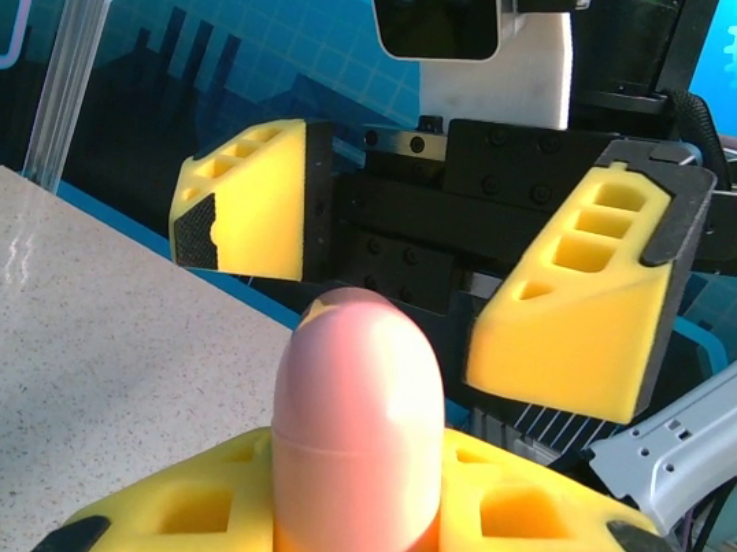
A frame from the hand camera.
How far is the salmon-pink charging case at pixel (355, 432) from where the picture was taken, in inches?
2.3

Let me know the depth of pixel (313, 55). [inches]
26.6

Need depth of pixel (2, 529) from the camera. [inches]
12.7

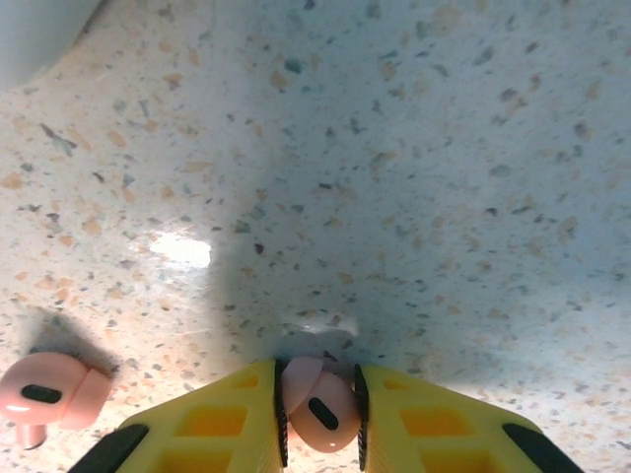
How far is the salmon earbud at pixel (317, 402) from where the picture was taken, in inches?
3.1

Let me know the depth of pixel (230, 24). [inches]
2.5

Need depth of pixel (431, 291) from the camera. [inches]
3.3

